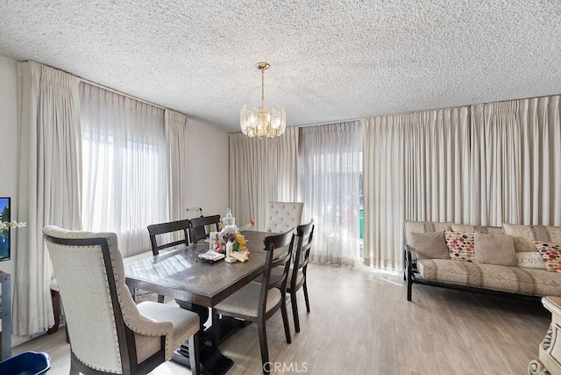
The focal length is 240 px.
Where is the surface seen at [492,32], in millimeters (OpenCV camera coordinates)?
(1595, -1169, 1784)

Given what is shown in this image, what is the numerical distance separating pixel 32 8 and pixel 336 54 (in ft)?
7.07

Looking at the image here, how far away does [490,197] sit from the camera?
332cm

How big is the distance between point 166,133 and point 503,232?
479 cm

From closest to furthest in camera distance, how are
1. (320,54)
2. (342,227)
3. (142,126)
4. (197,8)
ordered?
(197,8)
(320,54)
(142,126)
(342,227)

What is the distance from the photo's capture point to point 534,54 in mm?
2098

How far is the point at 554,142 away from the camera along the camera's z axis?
3.05 metres

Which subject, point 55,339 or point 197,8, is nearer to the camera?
point 197,8

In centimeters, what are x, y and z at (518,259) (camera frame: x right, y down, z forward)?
(284, 86, 282)

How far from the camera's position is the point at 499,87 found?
2779 millimetres

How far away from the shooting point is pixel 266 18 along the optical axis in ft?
5.37

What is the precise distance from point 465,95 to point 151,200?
4370mm

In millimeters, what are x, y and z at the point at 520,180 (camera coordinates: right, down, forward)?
(3222, -94, 3184)

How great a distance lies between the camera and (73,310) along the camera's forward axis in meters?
1.23

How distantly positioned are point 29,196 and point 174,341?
6.39 feet

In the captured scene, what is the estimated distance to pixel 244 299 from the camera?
1.85 meters

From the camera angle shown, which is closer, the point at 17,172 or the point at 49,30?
the point at 49,30

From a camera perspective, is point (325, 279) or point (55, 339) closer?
point (55, 339)

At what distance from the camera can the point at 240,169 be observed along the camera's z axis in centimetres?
497

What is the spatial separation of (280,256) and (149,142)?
2561 mm

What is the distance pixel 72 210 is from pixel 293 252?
2251 mm

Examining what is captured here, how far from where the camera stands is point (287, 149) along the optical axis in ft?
14.9

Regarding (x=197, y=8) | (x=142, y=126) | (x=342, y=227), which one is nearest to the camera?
(x=197, y=8)
